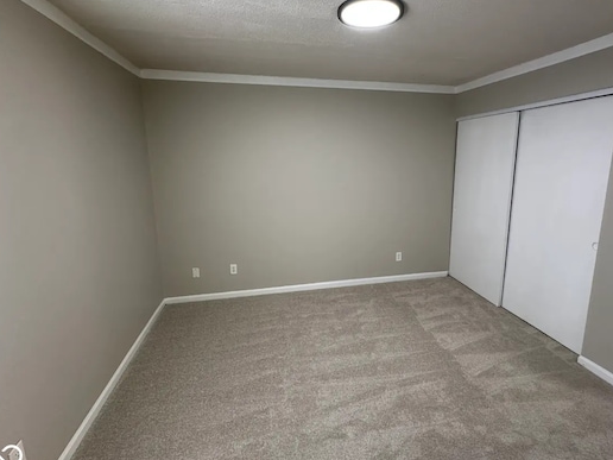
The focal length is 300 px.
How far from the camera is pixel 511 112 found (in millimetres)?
2710

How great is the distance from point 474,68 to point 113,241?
338 cm

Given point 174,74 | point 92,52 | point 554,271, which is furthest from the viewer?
point 174,74

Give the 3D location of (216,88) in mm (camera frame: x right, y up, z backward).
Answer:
(-888, 1433, -3039)

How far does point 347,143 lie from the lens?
336cm

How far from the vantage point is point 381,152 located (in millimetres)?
3451

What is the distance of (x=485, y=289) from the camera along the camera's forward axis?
3.31m

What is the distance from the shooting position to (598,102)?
1973 mm

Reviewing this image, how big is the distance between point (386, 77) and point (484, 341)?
270 centimetres

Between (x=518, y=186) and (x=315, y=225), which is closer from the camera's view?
(x=518, y=186)

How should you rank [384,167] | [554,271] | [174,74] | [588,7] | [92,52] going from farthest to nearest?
[384,167]
[174,74]
[554,271]
[92,52]
[588,7]

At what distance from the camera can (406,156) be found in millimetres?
3502

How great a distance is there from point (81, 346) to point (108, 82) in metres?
1.82

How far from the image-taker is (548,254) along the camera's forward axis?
252cm

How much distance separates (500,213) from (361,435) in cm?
245

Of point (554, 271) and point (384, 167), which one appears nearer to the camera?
point (554, 271)

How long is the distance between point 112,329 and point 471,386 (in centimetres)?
255

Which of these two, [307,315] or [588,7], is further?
[307,315]

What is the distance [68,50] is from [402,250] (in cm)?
351

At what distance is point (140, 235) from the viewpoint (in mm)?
2889

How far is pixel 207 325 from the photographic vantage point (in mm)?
3056

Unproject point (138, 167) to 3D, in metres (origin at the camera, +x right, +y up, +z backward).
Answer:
(-1.51, 0.58, -2.85)

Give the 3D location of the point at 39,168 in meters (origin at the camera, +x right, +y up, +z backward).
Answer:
(-1.31, 0.31, -1.59)
